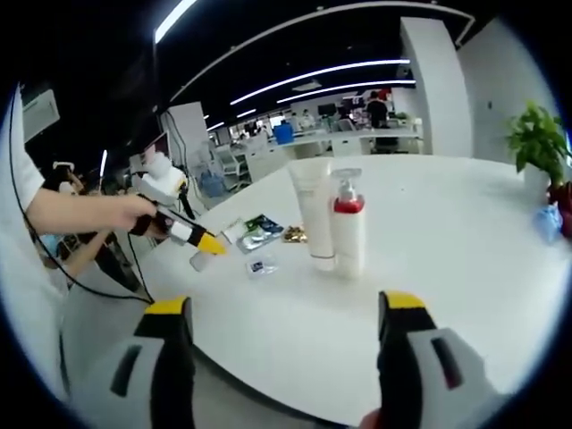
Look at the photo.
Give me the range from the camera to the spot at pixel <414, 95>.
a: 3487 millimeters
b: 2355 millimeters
a
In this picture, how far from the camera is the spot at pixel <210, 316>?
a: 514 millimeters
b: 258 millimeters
b
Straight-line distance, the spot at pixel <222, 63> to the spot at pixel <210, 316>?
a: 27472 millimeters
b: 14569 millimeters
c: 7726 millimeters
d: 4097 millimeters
d
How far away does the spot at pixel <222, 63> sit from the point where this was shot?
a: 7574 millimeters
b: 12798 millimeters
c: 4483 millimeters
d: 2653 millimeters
d
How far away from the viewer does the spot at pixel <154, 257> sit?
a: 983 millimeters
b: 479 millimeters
b
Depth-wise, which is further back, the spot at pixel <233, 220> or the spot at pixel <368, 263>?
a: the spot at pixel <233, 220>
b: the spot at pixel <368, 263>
a
